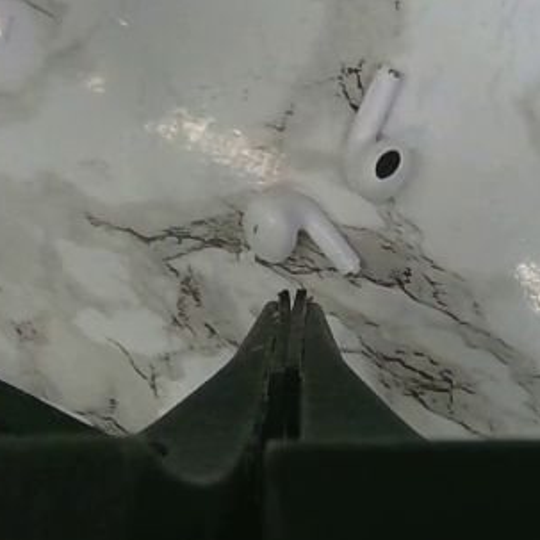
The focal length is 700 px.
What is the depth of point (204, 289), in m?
0.19
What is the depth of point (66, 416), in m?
0.21
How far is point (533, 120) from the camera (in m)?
0.17
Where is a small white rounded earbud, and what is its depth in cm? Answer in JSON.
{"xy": [280, 211], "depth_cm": 18.0}
